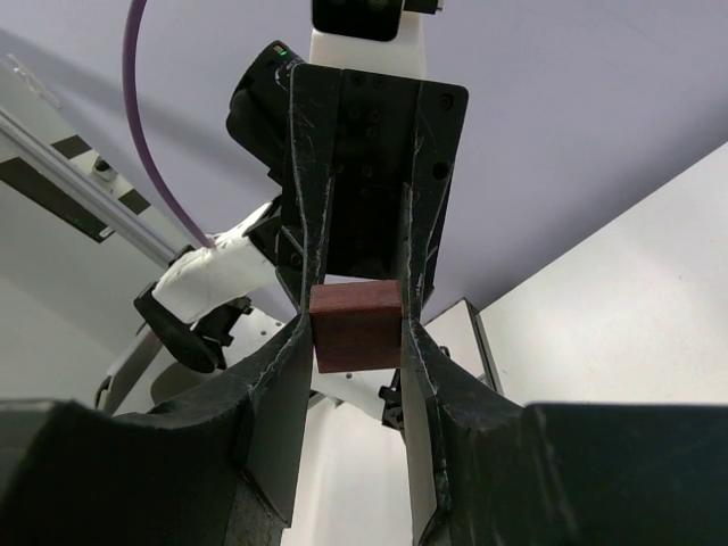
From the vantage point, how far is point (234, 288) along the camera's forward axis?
41.9 cm

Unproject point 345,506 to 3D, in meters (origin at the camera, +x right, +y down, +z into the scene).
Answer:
(-0.042, 0.344, 0.643)

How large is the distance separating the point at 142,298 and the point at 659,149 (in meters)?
0.72

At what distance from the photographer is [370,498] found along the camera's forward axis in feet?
2.02

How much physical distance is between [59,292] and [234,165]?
5.153ft

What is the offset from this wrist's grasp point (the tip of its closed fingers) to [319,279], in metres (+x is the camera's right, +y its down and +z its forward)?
(-0.016, -0.015, 0.030)

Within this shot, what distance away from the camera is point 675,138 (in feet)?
2.11

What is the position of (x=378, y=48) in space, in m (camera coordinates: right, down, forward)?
(0.002, -0.108, 0.216)

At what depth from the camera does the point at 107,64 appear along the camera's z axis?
0.67 meters

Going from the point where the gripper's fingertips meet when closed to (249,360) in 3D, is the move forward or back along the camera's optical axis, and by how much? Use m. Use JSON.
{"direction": "back", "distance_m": 0.047}

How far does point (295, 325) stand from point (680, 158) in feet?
2.40

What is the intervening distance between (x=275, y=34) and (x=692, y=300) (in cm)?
61.4

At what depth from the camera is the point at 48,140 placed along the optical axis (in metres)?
0.81

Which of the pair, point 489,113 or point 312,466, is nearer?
point 489,113

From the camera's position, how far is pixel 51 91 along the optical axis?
2.291 feet

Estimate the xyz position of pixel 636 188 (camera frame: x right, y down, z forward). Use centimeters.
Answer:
(40.2, -12.5, 67.9)

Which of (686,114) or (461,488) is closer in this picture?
(461,488)

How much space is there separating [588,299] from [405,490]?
346 millimetres

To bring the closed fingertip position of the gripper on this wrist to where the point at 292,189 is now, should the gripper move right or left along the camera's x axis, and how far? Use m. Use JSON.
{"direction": "left", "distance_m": 0.034}

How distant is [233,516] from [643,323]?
0.53 m

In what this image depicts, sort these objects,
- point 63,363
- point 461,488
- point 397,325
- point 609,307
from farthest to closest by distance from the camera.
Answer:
1. point 63,363
2. point 609,307
3. point 397,325
4. point 461,488

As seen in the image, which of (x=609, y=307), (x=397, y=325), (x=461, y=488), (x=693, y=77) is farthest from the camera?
(x=693, y=77)

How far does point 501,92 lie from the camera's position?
63.1cm

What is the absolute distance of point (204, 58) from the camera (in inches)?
25.16

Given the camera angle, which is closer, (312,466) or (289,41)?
(289,41)

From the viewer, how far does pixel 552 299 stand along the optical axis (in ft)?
2.08

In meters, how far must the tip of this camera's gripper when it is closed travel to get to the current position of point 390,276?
0.09
